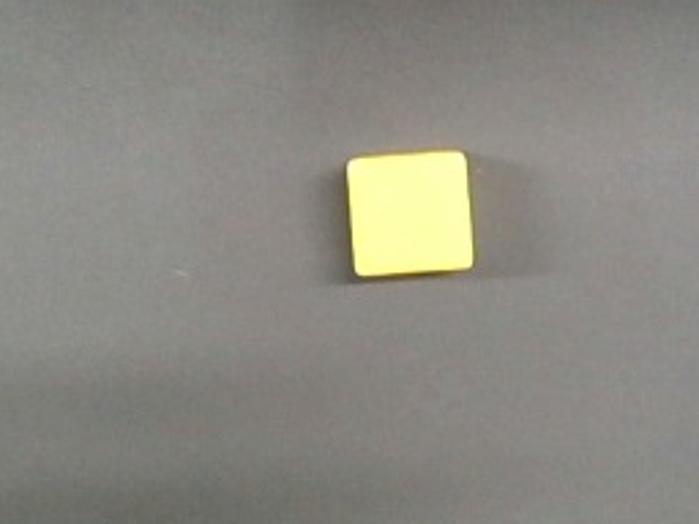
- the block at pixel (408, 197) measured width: 5.2 centimeters.
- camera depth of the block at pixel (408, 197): 44.8 centimeters.
